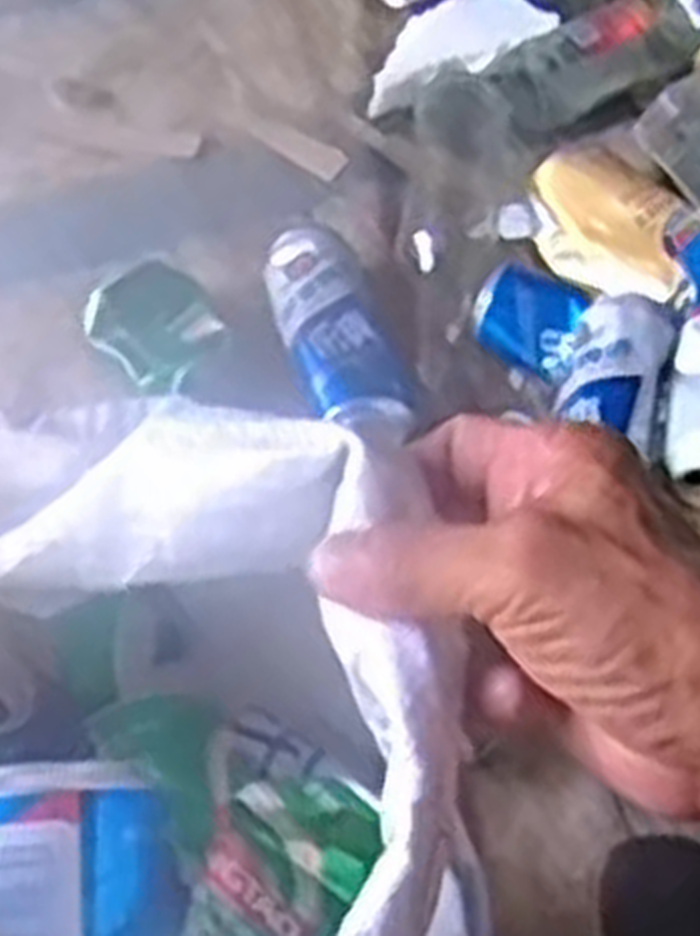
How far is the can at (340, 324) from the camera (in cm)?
106.6
